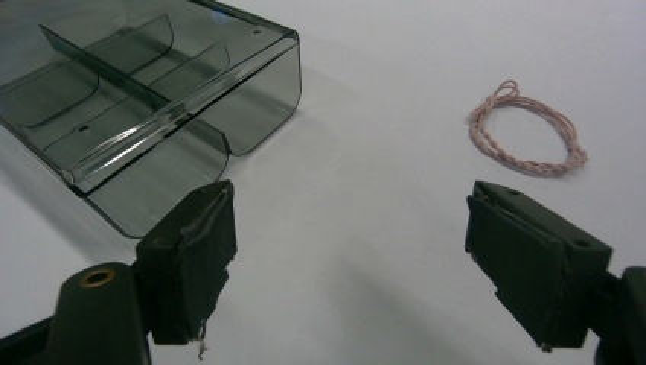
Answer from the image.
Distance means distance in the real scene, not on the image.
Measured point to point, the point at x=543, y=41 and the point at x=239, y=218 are 259 millimeters apart.
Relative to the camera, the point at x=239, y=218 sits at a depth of 160 millimeters.
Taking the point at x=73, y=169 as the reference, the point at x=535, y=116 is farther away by 84 millimeters.
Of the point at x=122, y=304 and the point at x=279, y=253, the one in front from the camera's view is the point at x=122, y=304.
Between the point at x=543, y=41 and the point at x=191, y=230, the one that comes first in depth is the point at x=191, y=230.
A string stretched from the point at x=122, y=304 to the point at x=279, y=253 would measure 97 millimeters.
